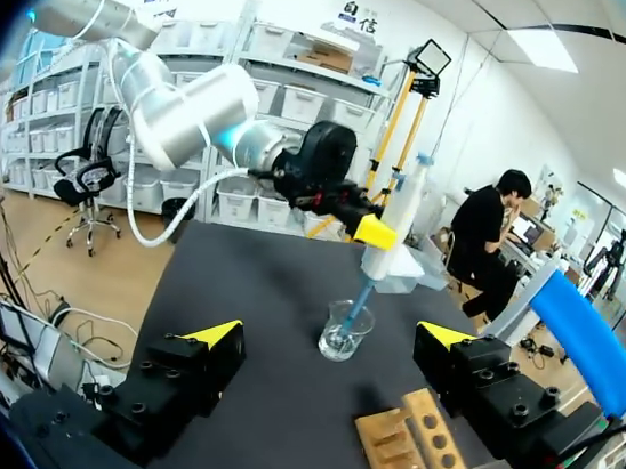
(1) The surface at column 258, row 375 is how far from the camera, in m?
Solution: 0.28m
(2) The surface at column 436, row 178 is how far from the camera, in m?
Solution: 2.41m
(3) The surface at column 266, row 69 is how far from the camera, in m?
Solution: 1.63m
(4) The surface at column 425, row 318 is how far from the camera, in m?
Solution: 0.46m
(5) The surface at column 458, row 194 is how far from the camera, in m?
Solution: 2.07m
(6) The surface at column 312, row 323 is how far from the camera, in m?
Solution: 0.39m
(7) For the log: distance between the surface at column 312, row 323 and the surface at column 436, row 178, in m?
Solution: 2.57m
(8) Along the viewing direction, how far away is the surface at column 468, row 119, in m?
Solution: 2.07m
